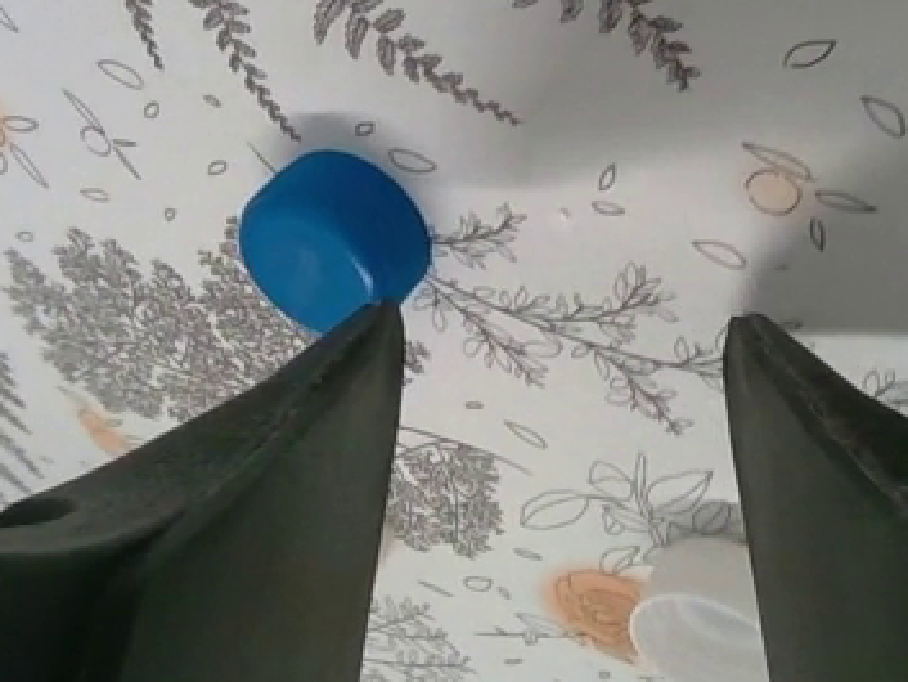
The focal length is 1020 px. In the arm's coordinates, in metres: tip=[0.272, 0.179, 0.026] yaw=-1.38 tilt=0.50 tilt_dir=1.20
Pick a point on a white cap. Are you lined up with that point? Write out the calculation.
White cap: pixel (700, 613)
Going straight down, the gripper lands at: (600, 274)
Gap right in the picture ≈ 0.024 m
Gap up in the picture ≈ -0.071 m
Picture right, in the arm's axes = (cos(yaw), sin(yaw)) = (cos(-1.38), sin(-1.38)) = (0.190, -0.982)
Picture up, in the arm's axes = (-sin(yaw), cos(yaw)) = (0.982, 0.190)
Move = gap right * picture right + gap up * picture up = 0.024 * (0.190, -0.982) + (-0.071) * (0.982, 0.190) = (-0.065, -0.037) m
Target = tip + move = (0.272, 0.179) + (-0.065, -0.037) = (0.207, 0.142) m
Distance to move = sqrt((-0.065)^2 + (-0.037)^2) = 0.075 m
Lined up (within 0.02 m)? 0.075 >= 0.02, so no
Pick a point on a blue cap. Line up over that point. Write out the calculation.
Blue cap: pixel (333, 240)
Going straight down, the gripper lands at: (600, 274)
Gap right in the picture ≈ -0.040 m
Gap up in the picture ≈ 0.004 m
Picture right, in the arm's axes = (cos(yaw), sin(yaw)) = (cos(-1.38), sin(-1.38)) = (0.190, -0.982)
Picture up, in the arm's axes = (-sin(yaw), cos(yaw)) = (0.982, 0.190)
Move = gap right * picture right + gap up * picture up = -0.040 * (0.190, -0.982) + 0.004 * (0.982, 0.190) = (-0.004, 0.040) m
Target = tip + move = (0.272, 0.179) + (-0.004, 0.040) = (0.268, 0.219) m
Distance to move = sqrt((-0.004)^2 + 0.040^2) = 0.040 m
Lined up before moving (within 0.02 m)? 0.040 >= 0.02, so no
